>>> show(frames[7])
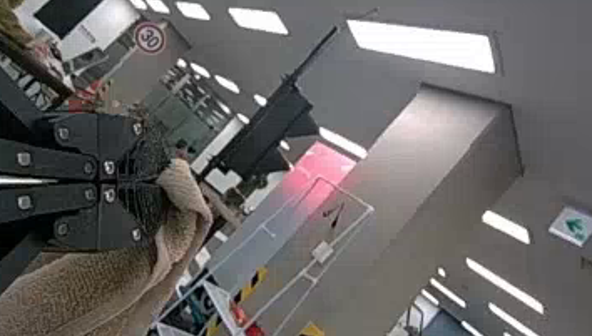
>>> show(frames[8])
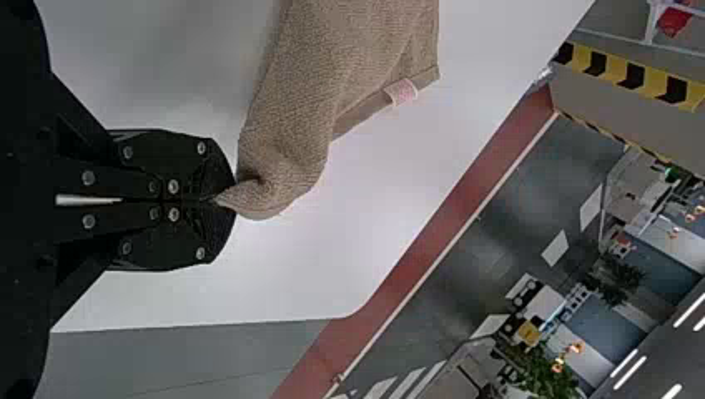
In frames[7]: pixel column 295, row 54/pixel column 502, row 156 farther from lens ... pixel column 295, row 54
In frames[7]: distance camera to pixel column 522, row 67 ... 6.8ft
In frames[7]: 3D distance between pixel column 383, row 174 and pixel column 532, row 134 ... 3.4ft
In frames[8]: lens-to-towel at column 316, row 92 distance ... 0.7ft
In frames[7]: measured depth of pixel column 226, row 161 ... 8.2ft
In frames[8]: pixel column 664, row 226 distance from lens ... 37.4ft
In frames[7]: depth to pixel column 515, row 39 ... 6.5ft
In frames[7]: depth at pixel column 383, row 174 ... 8.6ft
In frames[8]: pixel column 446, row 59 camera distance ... 1.2ft
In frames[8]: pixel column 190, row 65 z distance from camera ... 0.7ft
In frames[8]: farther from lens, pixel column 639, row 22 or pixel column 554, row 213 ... pixel column 554, row 213
